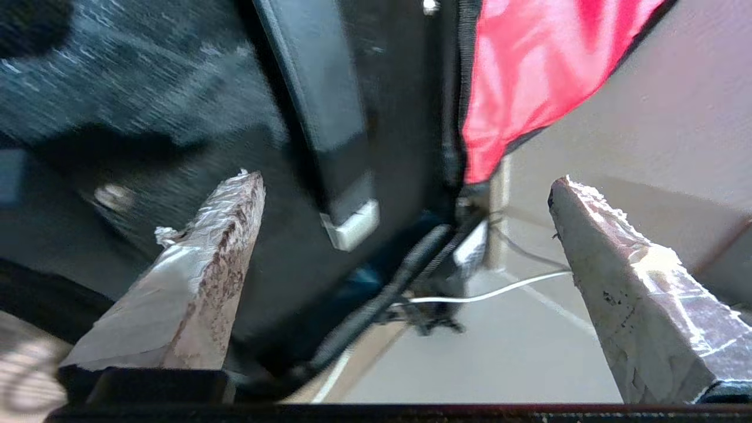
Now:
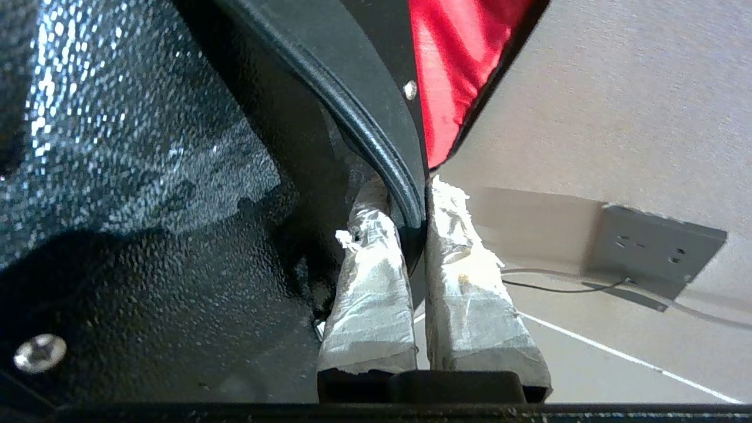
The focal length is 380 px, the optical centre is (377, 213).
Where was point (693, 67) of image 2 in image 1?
out of view
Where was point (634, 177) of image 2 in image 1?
out of view
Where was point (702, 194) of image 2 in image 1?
out of view
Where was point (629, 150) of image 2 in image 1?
out of view
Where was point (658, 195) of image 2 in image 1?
out of view
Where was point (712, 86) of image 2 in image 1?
out of view
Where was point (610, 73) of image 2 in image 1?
out of view
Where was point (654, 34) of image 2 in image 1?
out of view
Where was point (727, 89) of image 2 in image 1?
out of view
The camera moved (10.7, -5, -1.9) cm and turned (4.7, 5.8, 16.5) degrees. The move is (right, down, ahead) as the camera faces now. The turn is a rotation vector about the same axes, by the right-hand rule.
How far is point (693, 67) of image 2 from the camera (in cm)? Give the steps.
Match in image 1: out of view, so can't triangulate
Depth ~ 22.7 cm
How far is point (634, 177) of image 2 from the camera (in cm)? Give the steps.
Match in image 1: out of view, so can't triangulate
Depth ~ 31.4 cm
